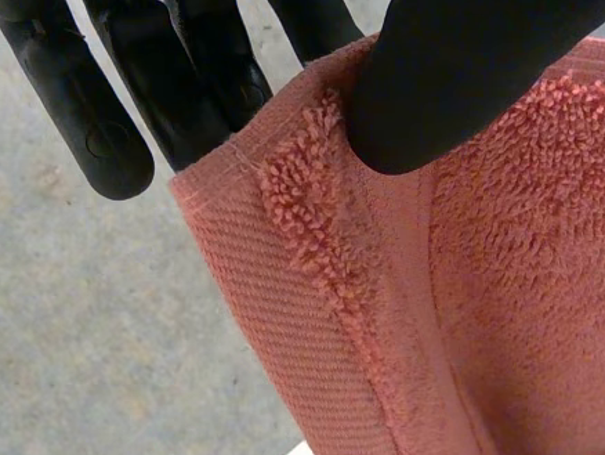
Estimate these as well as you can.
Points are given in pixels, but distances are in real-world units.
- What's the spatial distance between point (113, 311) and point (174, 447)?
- 162 millimetres
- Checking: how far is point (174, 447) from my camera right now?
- 599 millimetres
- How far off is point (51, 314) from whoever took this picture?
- 580 millimetres
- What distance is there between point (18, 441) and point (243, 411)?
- 239 millimetres
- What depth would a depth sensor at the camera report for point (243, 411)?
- 621 millimetres
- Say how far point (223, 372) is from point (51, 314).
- 200 millimetres
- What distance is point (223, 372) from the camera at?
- 620 millimetres
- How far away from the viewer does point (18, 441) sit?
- 561 millimetres
